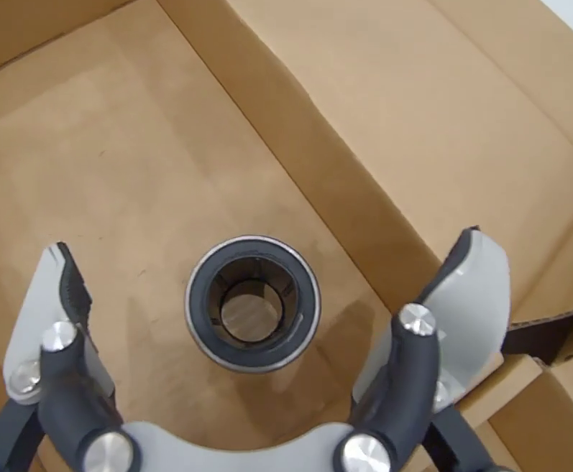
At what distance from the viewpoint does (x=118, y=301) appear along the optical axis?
0.192 meters

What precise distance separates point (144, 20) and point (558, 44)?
1.055ft

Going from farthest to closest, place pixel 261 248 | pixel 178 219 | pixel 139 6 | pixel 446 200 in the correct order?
pixel 139 6 → pixel 178 219 → pixel 446 200 → pixel 261 248

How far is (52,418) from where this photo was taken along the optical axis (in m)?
0.064

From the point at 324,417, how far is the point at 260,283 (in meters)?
0.083

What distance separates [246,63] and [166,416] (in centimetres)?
20.0

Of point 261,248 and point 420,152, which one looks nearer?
point 261,248

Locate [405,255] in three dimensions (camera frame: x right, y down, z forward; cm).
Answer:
(5.3, 0.9, 16.2)

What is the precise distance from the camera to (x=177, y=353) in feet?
0.618

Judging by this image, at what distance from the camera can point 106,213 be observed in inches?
8.02

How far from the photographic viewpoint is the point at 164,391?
0.183m

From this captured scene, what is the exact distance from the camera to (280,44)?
168 mm

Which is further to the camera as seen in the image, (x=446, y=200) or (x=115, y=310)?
(x=115, y=310)

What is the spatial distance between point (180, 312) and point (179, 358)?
25 mm

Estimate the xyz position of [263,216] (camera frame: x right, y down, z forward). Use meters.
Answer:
(-0.016, -0.012, 0.212)

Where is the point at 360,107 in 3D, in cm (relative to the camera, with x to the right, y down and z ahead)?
(3.5, -6.3, 16.9)

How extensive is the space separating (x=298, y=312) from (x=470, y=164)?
123 mm

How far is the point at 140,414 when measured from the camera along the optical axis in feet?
0.587

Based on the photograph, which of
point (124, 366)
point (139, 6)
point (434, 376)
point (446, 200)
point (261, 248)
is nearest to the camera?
point (434, 376)

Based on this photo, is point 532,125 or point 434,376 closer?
point 434,376

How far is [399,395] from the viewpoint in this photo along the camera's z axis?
0.074 m

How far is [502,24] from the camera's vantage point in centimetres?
27.5

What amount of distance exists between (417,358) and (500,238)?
10.8 centimetres
